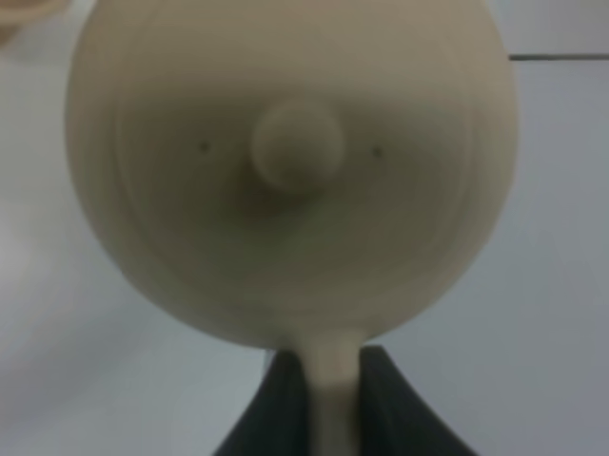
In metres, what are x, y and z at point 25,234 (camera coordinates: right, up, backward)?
(-0.085, -0.001, -0.177)

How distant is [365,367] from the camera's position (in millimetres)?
104

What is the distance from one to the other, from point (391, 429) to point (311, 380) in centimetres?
2.3

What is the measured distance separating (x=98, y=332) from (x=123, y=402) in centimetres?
3.4

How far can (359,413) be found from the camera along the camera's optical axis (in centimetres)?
10.3

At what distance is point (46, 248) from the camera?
184 millimetres

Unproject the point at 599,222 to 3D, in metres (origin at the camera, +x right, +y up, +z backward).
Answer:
(0.164, 0.005, -0.319)

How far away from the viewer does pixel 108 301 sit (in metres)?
0.208

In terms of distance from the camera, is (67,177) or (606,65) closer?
(67,177)

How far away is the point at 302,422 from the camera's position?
96 millimetres

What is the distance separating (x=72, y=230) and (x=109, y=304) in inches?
1.27

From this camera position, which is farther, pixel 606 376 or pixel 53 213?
pixel 606 376

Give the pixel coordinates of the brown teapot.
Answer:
(290, 171)

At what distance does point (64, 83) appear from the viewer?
0.182 m

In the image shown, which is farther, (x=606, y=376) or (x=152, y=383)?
(x=606, y=376)

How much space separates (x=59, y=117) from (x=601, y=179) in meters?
0.276

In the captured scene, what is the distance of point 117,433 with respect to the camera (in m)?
0.221

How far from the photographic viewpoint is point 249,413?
0.091 metres
